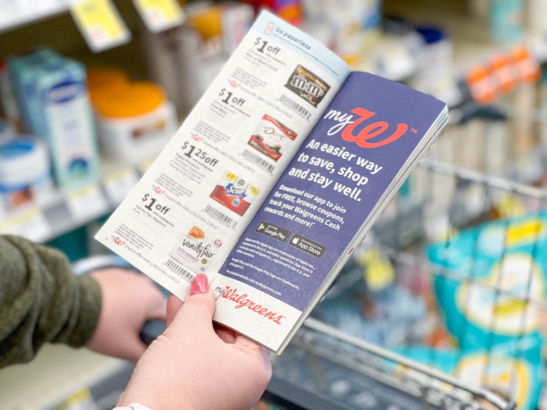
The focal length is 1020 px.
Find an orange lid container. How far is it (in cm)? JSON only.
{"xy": [129, 100], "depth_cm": 138.8}
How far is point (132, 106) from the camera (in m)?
1.372
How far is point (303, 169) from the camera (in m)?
0.832
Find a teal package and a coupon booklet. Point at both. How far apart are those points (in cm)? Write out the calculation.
Teal package: pixel (69, 122), depth ≈ 129.4 cm
Coupon booklet: pixel (273, 180), depth ≈ 84.3 cm
Gap in the image plane ≈ 27.2 cm
Depth gap = 129.4 - 84.3 = 45.1 cm
Straight-line distance = sqrt(gap in the image plane^2 + depth gap^2) = sqrt(27.2^2 + 45.1^2) = 52.7 cm
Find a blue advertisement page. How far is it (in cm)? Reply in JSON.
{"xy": [330, 187], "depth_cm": 81.9}
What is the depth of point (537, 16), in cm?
179.8
